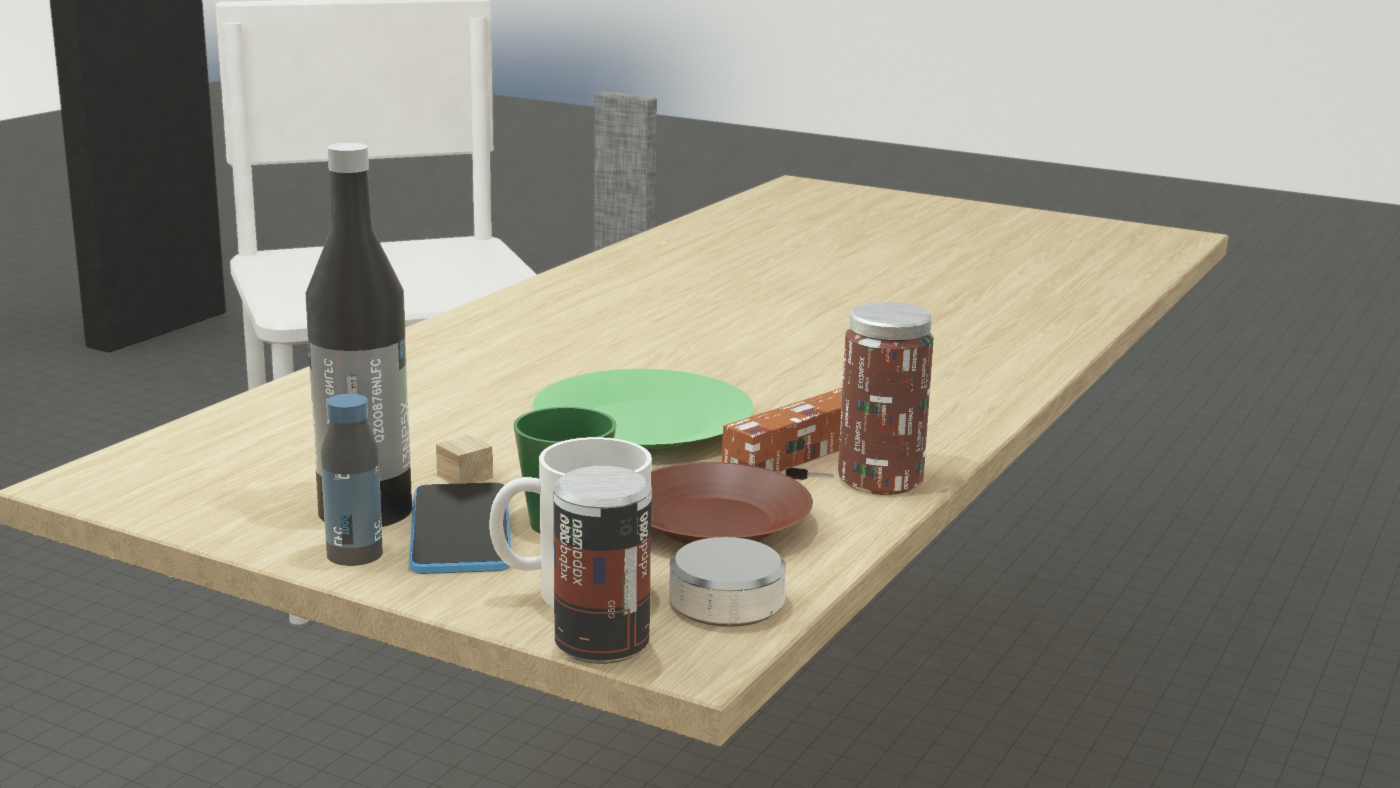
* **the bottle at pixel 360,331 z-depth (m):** 1.3
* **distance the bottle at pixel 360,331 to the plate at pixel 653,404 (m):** 0.4
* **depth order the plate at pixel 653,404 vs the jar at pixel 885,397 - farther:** plate
